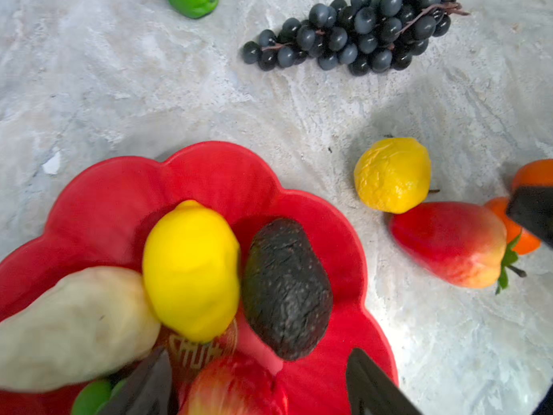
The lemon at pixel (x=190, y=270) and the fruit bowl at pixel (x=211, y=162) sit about 0.08 meters from each other.
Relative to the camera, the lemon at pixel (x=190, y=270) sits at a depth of 0.16 meters.
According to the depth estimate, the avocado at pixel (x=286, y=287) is 0.16 meters from the camera.
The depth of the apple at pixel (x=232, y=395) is 0.14 meters.
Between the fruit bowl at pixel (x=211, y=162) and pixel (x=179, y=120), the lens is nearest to the fruit bowl at pixel (x=211, y=162).
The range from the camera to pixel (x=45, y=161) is 0.23 meters.
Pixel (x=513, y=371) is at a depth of 0.22 meters.
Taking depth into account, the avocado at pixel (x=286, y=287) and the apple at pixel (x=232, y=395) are 0.06 meters apart.
